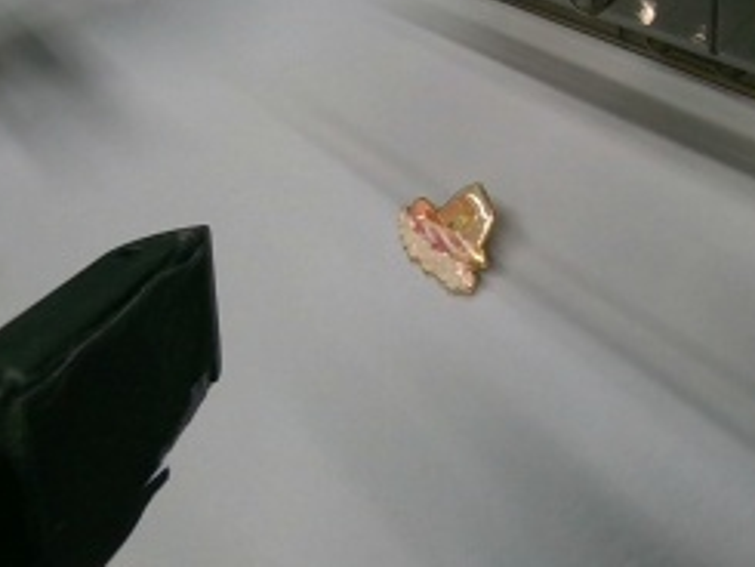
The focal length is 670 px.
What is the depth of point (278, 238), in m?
0.229
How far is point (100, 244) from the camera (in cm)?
24.8
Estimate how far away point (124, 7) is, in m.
0.361
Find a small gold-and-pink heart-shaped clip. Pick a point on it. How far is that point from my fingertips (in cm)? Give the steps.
Where the fingertips would meet: at (519, 248), depth ≈ 11.2 cm
Small gold-and-pink heart-shaped clip: at (442, 232), depth ≈ 20.4 cm
Ahead = object depth - fingertip depth = 20.4 - 11.2 = 9.2 cm
Right of the fingertips ≈ -1.6 cm
Down from the fingertips ≈ 0.2 cm
Distance = √(ahead² + right² + down²) = √(9.2² + (-1.6)² + 0.2²) = 9.3 cm
